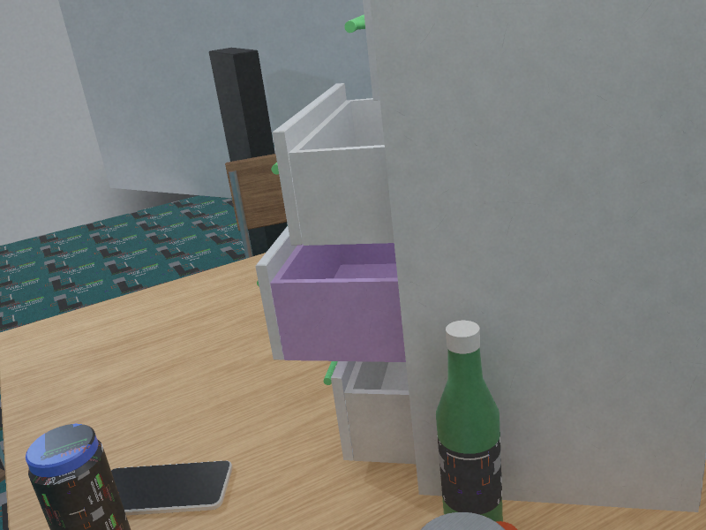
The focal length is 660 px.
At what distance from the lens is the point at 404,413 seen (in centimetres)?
72.1

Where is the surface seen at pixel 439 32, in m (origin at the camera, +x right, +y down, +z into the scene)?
(0.069, -0.184, 0.521)

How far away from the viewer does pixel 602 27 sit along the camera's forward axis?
1.628 ft

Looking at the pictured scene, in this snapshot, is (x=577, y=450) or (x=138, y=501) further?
(x=138, y=501)

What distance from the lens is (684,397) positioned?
2.005ft

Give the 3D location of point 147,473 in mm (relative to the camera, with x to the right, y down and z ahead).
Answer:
(-250, 253, 802)

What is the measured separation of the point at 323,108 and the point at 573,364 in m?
0.38

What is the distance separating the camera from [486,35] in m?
0.52

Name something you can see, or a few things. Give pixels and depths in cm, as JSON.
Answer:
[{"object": "bottle", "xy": [469, 430], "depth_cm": 60.0}, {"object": "phone", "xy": [172, 487], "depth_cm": 77.3}, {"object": "jar", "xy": [75, 480], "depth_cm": 62.8}]

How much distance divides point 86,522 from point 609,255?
0.56 metres

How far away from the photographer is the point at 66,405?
97.6 centimetres

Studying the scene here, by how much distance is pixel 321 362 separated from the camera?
1.00 meters

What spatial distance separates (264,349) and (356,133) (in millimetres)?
396

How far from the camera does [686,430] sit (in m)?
0.62

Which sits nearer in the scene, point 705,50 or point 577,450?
point 705,50

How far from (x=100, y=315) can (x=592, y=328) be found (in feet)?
3.11

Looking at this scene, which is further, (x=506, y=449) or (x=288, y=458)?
(x=288, y=458)

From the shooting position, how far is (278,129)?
24.40 inches
